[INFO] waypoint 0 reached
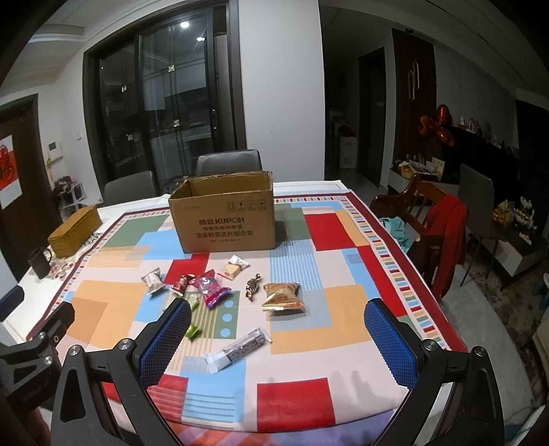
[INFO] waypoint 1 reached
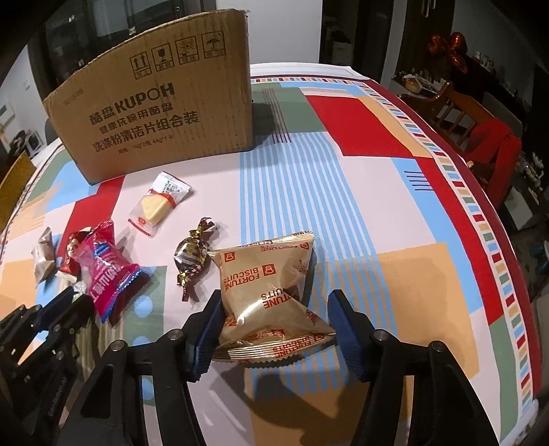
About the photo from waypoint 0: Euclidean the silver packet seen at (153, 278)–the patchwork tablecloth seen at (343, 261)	0.413 metres
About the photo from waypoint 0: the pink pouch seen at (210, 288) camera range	0.365 metres
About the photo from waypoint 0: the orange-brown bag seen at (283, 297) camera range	0.333 metres
